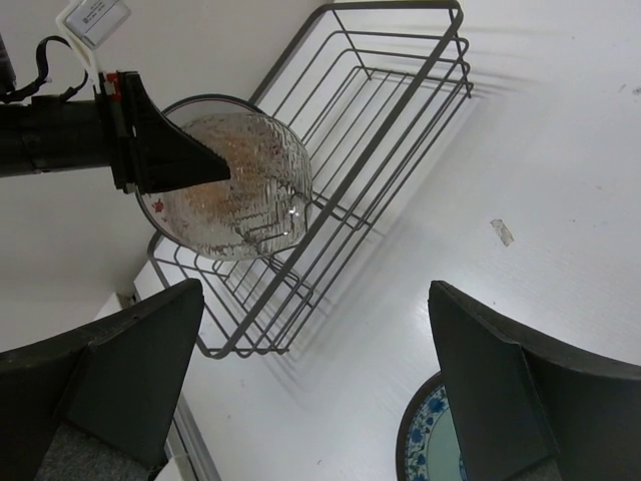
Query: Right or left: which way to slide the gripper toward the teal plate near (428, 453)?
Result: right
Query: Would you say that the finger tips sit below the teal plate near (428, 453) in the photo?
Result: no
